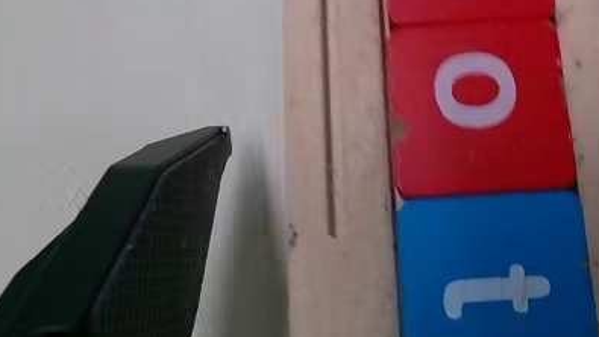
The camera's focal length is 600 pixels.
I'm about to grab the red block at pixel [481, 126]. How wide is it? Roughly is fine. 3 cm
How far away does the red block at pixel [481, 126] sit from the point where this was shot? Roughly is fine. 10 cm
